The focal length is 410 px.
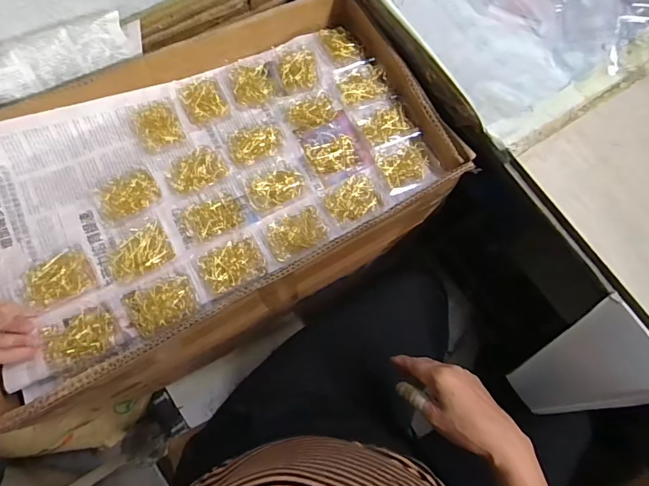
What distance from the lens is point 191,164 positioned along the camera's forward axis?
506mm

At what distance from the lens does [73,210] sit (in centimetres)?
48.5

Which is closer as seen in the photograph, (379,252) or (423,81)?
(423,81)

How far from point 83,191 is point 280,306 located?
313 millimetres

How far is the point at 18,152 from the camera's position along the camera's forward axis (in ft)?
1.60

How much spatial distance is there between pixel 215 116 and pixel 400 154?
24.7 cm

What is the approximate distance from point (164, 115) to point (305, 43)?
0.22 m

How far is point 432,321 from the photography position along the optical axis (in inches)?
25.06

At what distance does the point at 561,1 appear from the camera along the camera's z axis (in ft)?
1.74

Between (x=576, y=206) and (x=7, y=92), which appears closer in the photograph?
(x=576, y=206)

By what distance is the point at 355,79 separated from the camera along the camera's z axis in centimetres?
57.0

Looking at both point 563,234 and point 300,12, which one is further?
point 300,12

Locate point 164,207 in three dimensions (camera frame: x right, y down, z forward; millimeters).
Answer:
(-190, -42, 490)

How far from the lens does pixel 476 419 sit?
397 mm

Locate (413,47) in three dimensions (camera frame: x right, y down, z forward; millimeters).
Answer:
(112, -246, 517)

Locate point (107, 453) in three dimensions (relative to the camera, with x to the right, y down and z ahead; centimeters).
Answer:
(-51.8, 50.4, 98.5)

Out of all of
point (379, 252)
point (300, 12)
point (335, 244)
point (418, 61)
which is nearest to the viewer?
point (335, 244)

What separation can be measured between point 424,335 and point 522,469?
0.754 ft

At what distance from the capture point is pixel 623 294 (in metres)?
0.45

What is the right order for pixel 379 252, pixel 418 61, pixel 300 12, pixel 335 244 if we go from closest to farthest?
pixel 335 244
pixel 418 61
pixel 300 12
pixel 379 252

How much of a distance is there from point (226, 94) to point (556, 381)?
1.815ft

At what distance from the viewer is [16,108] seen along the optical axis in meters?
0.49

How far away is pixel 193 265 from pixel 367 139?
269mm
